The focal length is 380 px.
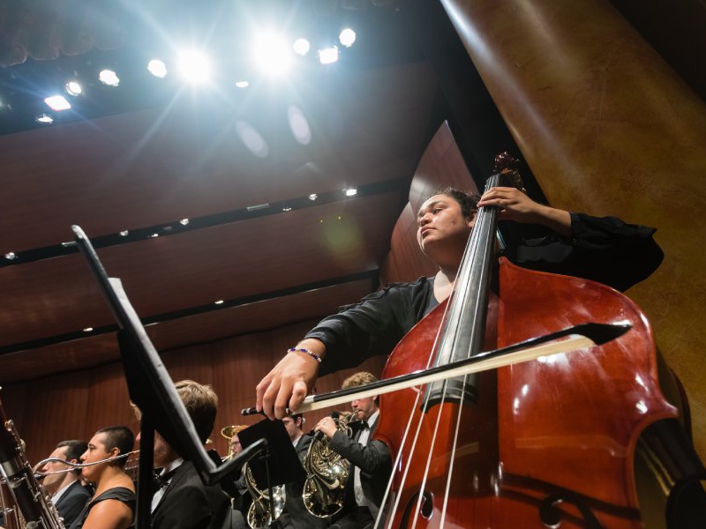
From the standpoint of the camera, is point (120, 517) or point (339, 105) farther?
point (339, 105)

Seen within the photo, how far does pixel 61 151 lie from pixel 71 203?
0.76 meters

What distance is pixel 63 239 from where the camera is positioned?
4.36 meters

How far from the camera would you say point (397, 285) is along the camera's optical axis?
156 cm

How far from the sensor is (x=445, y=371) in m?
0.55

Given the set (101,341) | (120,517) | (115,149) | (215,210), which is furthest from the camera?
(101,341)

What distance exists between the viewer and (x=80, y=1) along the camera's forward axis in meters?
2.60

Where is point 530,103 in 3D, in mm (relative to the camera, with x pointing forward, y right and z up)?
(1679, 783, 710)

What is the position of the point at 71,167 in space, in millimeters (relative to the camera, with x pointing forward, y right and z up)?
(3563, -2648, 907)

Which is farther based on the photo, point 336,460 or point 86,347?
point 86,347

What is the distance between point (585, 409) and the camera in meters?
0.57

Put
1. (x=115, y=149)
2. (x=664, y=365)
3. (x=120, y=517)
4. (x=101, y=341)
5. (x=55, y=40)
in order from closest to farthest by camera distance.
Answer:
(x=664, y=365)
(x=120, y=517)
(x=55, y=40)
(x=115, y=149)
(x=101, y=341)

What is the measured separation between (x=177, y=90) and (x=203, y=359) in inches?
224

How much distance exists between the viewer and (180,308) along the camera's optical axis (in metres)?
6.29

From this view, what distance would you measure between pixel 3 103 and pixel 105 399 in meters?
6.08

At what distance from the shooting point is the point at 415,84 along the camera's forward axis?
3490 mm

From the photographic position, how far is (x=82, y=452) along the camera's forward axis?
3.80m

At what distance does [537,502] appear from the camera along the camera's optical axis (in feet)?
1.64

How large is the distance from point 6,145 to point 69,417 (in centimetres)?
601

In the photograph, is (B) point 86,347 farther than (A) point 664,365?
Yes

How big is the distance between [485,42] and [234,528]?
119 inches

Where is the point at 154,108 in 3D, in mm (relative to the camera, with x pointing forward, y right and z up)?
(3220, -1680, 1320)

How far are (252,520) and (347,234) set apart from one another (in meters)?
3.60
